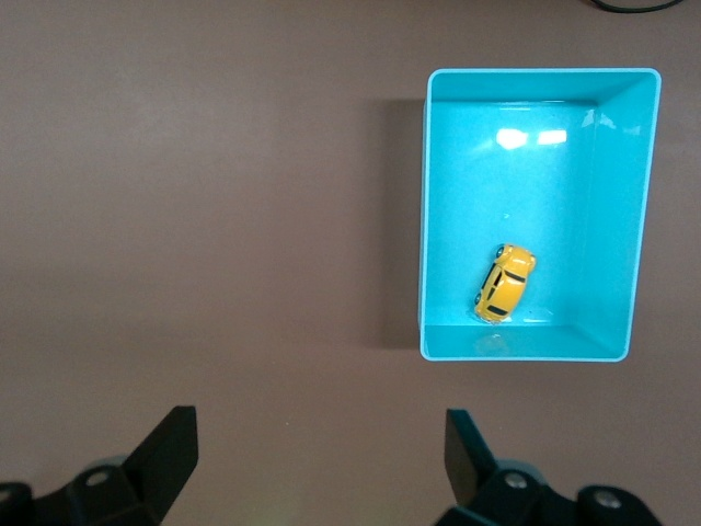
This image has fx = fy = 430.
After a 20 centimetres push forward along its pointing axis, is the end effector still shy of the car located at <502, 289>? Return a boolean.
true
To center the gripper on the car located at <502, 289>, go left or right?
right
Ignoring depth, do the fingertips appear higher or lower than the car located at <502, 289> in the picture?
lower
